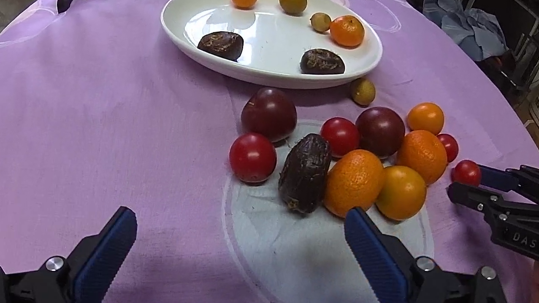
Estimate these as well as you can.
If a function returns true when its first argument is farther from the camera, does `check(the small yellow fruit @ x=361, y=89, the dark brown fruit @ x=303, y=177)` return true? Yes.
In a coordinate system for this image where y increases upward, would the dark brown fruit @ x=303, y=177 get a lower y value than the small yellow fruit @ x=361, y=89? Yes.
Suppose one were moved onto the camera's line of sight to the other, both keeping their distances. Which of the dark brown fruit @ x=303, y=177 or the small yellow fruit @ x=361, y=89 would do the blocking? The dark brown fruit.
